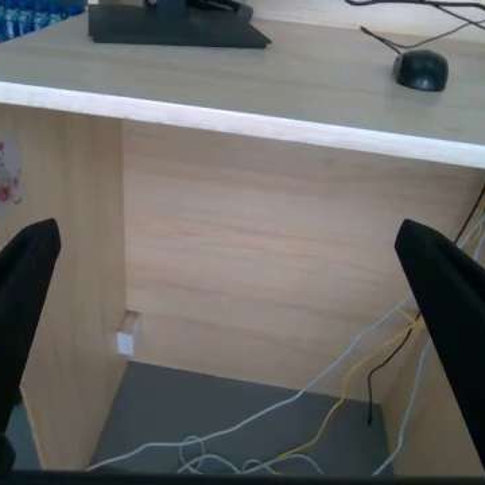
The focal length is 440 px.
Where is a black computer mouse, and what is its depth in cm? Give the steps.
Position in the image: (419, 65)
Edges: (394, 70), (447, 70)
Size in the image = 447 - 394 = 53 px
True size ~ 5.1 cm
Distance from the camera = focal length * true size / size in the image = 440 * 5.1 / 53 = 42.3 cm
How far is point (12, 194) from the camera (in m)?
0.491
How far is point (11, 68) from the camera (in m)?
0.403
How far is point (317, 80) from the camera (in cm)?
43.7
